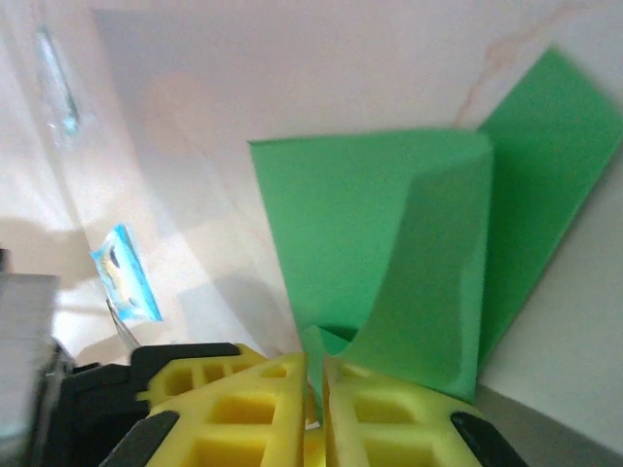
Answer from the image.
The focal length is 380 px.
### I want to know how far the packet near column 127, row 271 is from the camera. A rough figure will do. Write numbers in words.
thirty-five centimetres

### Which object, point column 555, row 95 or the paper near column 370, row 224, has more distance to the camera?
the paper near column 370, row 224

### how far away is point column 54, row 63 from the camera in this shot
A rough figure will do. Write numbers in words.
thirty-four centimetres

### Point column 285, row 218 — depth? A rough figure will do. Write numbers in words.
twelve centimetres

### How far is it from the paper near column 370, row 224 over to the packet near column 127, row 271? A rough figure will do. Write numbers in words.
thirty-three centimetres

